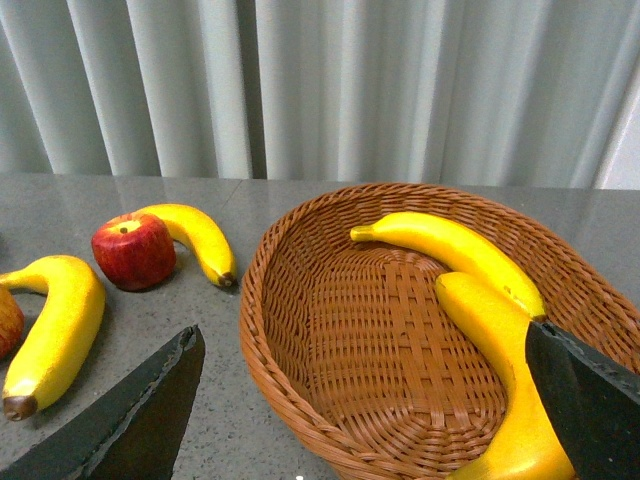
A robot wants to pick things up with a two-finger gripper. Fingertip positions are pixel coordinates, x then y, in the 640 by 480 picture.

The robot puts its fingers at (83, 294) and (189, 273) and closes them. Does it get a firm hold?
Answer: No

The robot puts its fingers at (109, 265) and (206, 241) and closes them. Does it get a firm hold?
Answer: No

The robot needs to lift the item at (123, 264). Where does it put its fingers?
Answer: [[84, 265], [184, 242]]

